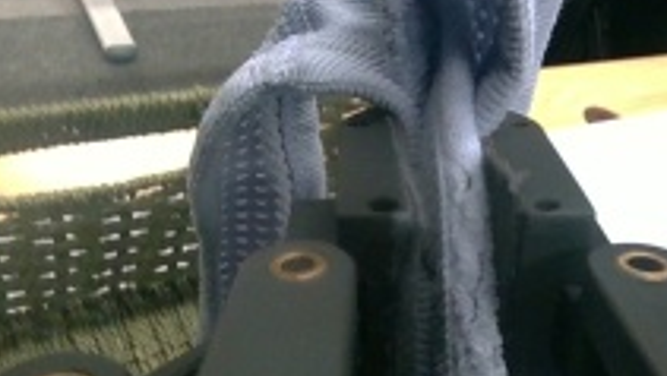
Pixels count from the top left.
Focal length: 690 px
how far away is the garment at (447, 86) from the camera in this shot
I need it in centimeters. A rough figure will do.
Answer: 10 cm
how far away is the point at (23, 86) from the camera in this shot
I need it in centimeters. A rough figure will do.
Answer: 139 cm
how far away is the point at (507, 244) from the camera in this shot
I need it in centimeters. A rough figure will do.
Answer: 9 cm
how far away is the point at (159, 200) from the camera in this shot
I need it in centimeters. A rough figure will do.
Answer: 31 cm
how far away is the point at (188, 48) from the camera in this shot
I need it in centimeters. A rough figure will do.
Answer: 163 cm
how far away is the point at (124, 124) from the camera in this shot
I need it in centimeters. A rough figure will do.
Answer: 27 cm
